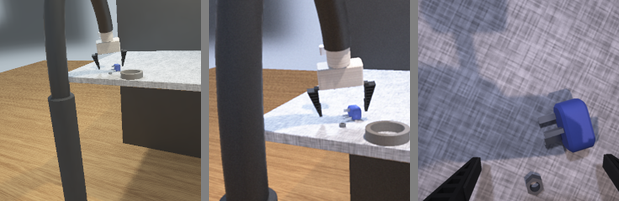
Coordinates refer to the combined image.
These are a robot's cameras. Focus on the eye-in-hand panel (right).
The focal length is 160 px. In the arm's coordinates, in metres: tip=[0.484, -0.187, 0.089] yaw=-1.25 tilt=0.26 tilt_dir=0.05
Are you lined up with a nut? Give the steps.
Nut: pixel (537, 188)
Where the gripper would land: (538, 152)
Offset right in the image ≈ -0.003 m
Offset up in the image ≈ -0.036 m
Image right, in the arm's axes = (cos(yaw), sin(yaw)) = (cos(-1.25), sin(-1.25)) = (0.315, -0.949)
Image up, in the arm's axes = (-sin(yaw), cos(yaw)) = (0.949, 0.315)
Move = offset right × image right + offset up × image up = -0.003 × (0.315, -0.949) + (-0.036) × (0.949, 0.315) = (-0.035, -0.008) m
Goal = tip + move = (0.484, -0.187) + (-0.035, -0.008) = (0.449, -0.195) m
Length of the move = √((-0.035)² + (-0.008)²) = 0.036 m
Lined up (within 0.02 m)? 0.036 ≥ 0.02, so no
